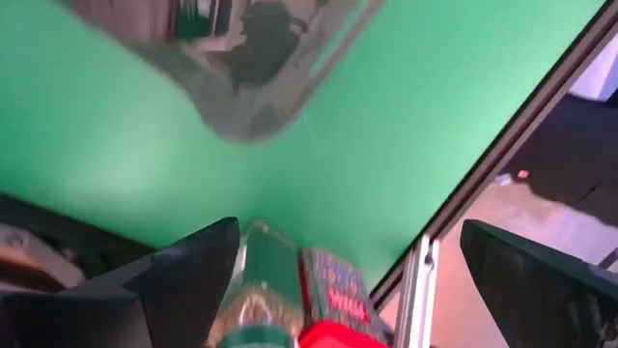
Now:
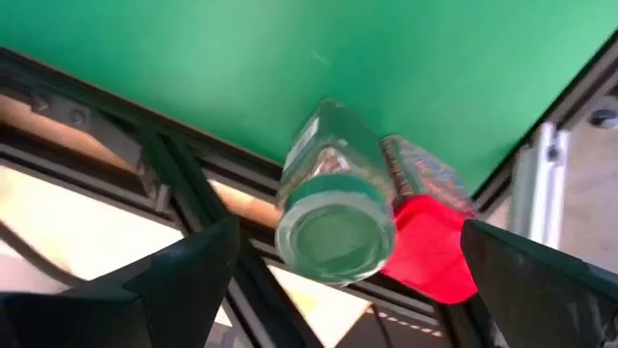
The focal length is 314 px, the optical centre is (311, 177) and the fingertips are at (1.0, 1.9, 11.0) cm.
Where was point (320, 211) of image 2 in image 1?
out of view
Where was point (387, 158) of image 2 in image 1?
[303, 276]
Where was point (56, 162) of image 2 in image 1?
out of view
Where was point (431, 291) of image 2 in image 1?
out of view
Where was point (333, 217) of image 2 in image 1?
out of view
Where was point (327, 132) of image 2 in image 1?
[252, 277]
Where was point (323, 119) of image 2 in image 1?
[251, 251]
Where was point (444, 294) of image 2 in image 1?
out of view
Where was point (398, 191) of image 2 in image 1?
[306, 313]
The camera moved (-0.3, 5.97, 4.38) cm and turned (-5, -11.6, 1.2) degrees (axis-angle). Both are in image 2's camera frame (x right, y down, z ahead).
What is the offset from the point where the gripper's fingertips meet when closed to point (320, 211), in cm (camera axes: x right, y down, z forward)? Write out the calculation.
In image 1: out of view, so can't triangulate
Depth ≈ 11.1 cm
Right of the camera = (x − centre x) × depth / focal length = (320 − 311) × 11.1 / 314 = 0.3 cm
Down from the camera = (y − centre y) × depth / focal length = (211 − 177) × 11.1 / 314 = 1.2 cm
From the fingertips = (right, down, depth) − fingertips = (0.3, 1.2, 11.1) − (1.0, 1.9, 11.0) = (-0.7, -0.7, 0.1) cm
Between the fingers? yes
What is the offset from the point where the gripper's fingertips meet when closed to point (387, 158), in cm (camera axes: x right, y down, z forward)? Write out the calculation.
In image 1: (303, 276)
Lens distortion: small
With the camera's turn undone = (303, 276) rotated by (5, 11.6, -1.2) degrees = (368, 247)
Shift in y = 247 − 158 = 89 px
Pixels from centre = 247 − 177 = 70 px
Depth = (focal length × move down − pixels from centre × move ahead) / shift = (314 × 5.97 − 70 × 4.38) / 89 = (1874.58 − 306.6) / 89 = 1567.98 / 89 = 17.6 cm
Right of the camera = (x − centre x) × depth / focal length = (387 − 311) × 17.6 / 314 = 4.3 cm
Down from the camera = (y − centre y) × depth / focal length = (158 − 177) × 17.6 / 314 = -1.1 cm
From the fingertips = (right, down, depth) − fingertips = (4.3, -1.1, 17.6) − (1.0, 1.9, 11.0) = (3.3, -3.0, 6.6) cm
Between the fingers? no
